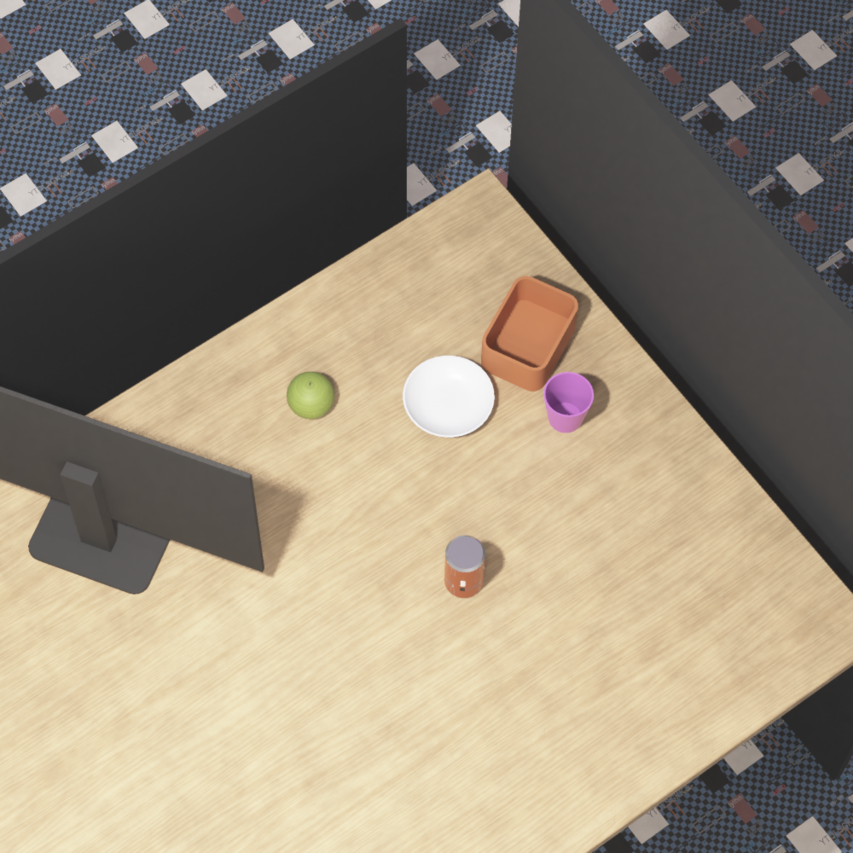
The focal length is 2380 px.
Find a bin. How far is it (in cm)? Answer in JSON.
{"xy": [529, 333], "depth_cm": 420.7}
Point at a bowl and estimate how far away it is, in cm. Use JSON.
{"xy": [448, 396], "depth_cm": 415.1}
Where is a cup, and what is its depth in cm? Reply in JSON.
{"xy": [567, 401], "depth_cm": 414.3}
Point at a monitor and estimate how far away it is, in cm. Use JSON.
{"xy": [121, 496], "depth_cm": 383.5}
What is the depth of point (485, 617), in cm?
397.4
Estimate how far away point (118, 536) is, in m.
4.022
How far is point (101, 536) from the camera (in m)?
3.955
